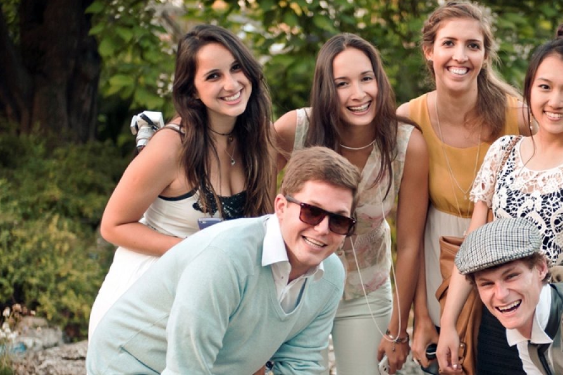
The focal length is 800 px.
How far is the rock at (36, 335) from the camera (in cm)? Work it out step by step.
Opposite edges: (15, 341), (63, 341)
True span ≈ 33.4 cm
Span in pixels = 63 − 15 = 48 px
Depth = focal length × true span / span in pixels = 800 × 33.4 / 48 = 556.7 cm
